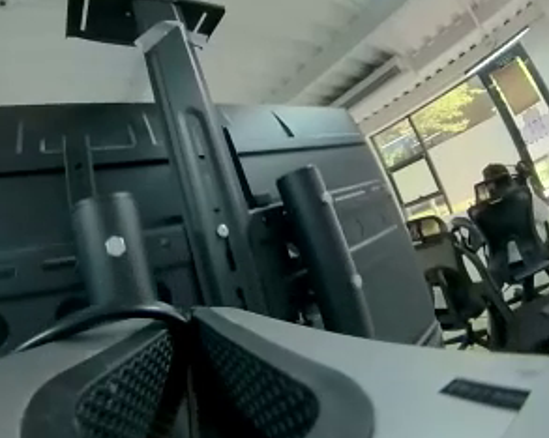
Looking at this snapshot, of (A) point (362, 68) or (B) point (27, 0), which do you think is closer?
(B) point (27, 0)

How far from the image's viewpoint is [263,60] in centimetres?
250.4

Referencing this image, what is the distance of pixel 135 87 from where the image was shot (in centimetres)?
199.4

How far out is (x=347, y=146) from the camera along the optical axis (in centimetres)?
67.0

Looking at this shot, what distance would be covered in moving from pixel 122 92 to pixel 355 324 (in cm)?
246.9

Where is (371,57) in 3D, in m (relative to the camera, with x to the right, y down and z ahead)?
(1.352, -1.992, 3.315)

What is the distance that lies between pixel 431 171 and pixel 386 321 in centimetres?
568.0

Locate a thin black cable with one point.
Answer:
(85, 322)

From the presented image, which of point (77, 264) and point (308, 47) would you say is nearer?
point (77, 264)

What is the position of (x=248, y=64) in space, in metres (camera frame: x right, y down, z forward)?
(-0.194, -1.481, 2.466)

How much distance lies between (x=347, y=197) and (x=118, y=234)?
0.341 m

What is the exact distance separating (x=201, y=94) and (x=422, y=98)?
5555 mm

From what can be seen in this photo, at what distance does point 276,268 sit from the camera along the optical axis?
31.6 cm

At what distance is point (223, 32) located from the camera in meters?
1.888

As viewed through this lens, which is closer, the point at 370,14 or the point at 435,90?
the point at 370,14

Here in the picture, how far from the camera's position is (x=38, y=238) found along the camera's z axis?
0.772ft

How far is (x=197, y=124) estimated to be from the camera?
0.292m

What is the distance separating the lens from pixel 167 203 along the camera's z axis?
34.9 centimetres
